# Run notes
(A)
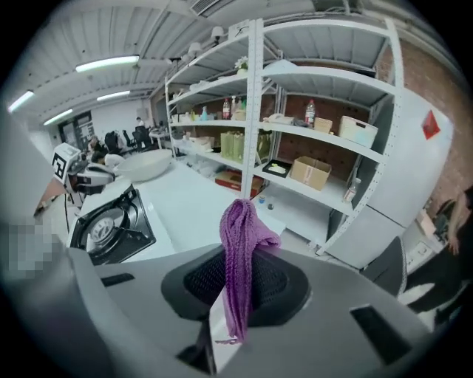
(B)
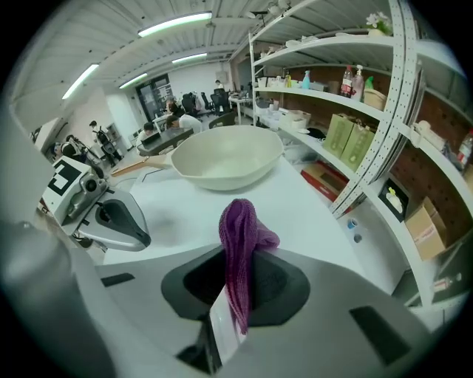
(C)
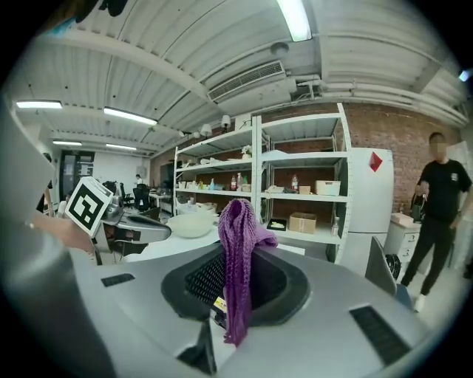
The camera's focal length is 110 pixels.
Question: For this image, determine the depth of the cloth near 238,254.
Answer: About 8.7 centimetres

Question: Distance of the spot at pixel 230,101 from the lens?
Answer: About 164.9 centimetres

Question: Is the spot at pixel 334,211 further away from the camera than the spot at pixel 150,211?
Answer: No

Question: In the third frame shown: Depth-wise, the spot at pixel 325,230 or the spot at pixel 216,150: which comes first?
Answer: The spot at pixel 325,230

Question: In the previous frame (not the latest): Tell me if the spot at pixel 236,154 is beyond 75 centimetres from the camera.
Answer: No

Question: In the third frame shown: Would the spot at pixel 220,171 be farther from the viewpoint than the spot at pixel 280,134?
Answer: Yes

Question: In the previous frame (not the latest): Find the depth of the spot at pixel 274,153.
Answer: About 30.0 centimetres

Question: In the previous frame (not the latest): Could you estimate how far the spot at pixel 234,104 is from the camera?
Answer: About 334.1 centimetres

